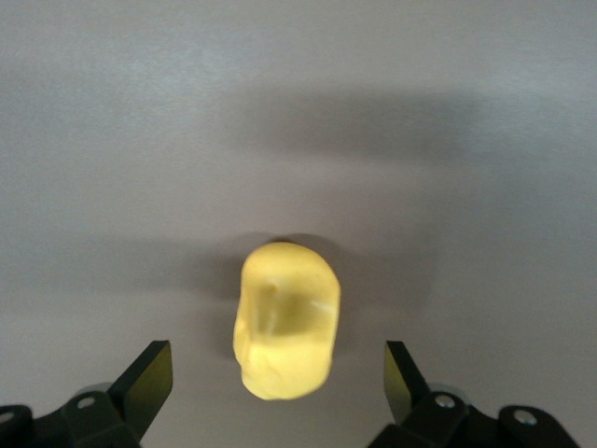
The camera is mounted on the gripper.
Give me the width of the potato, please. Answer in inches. 2.0 in
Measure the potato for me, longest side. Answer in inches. 3.1 in
